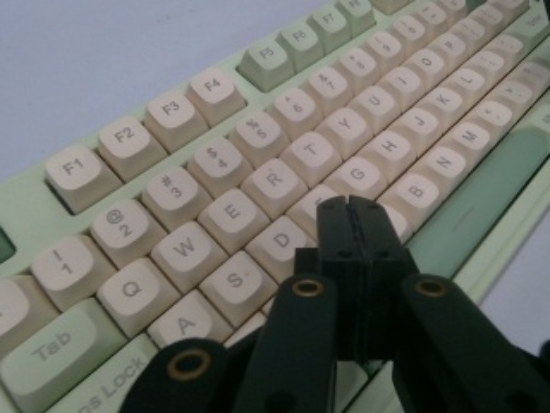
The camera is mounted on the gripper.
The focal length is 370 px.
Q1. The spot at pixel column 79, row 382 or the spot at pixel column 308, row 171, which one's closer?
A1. spot at pixel column 79, row 382

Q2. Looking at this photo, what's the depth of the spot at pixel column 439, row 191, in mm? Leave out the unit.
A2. 131

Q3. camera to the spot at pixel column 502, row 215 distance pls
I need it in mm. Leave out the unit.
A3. 132

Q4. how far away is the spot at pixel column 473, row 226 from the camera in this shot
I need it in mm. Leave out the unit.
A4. 124

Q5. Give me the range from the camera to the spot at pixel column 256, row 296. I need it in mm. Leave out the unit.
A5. 112

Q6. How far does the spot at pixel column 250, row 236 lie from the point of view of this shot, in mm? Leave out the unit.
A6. 125

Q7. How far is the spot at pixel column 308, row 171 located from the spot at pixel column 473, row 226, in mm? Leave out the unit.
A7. 61

